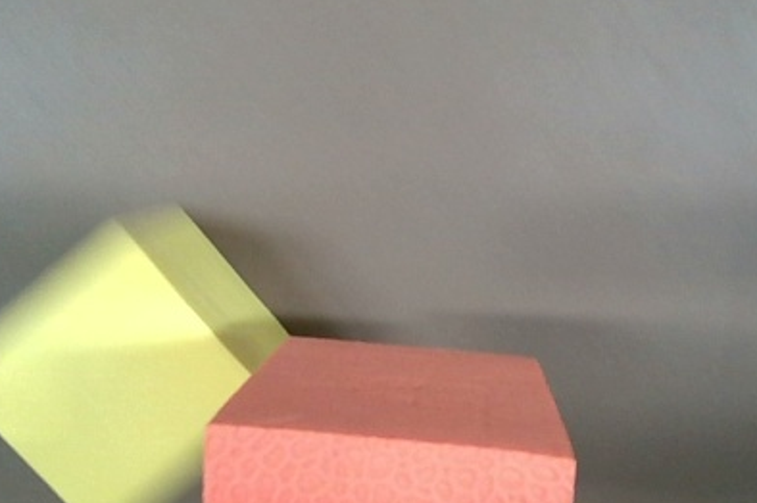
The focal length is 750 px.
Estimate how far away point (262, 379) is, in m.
0.142
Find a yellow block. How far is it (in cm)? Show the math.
Position in the image: (106, 369)
Opposite edges: (24, 457), (238, 276)
Span in the image = sqrt((238 - 24)**2 + (457 - 276)**2) = 280 px
Physical span ~ 7.9 cm
Depth = focal length * physical span / span in the image = 750 * 7.9 / 280 = 21.2 cm
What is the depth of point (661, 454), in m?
0.270
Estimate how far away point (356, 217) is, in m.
0.251
